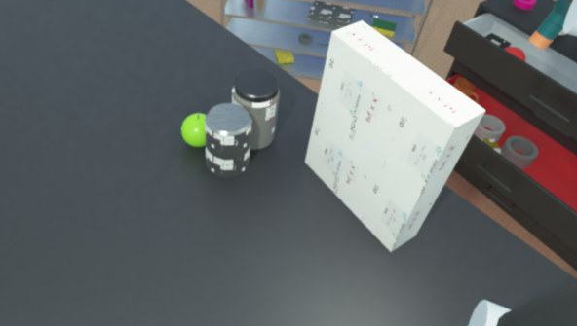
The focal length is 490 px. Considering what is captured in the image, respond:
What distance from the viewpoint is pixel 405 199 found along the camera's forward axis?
0.680 m

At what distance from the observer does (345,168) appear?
0.768m

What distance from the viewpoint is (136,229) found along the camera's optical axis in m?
0.735

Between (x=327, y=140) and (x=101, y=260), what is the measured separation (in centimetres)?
38.6

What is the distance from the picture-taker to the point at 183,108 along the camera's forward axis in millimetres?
918

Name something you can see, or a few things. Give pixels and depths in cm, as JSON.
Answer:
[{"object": "jar", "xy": [258, 103], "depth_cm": 78.5}, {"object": "box", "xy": [386, 132], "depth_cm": 65.5}, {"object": "can", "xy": [227, 139], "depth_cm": 74.5}]

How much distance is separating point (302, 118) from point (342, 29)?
29.2cm

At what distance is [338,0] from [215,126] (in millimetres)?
1444

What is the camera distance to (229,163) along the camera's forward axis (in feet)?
2.588

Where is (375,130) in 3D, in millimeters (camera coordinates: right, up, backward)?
(118, 44, -671)

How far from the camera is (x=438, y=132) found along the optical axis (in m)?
0.581

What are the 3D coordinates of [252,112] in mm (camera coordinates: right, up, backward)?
(-58, 83, -793)

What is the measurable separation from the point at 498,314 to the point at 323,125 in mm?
355

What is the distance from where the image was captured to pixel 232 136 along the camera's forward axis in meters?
0.741

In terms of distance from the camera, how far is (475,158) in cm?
164.1
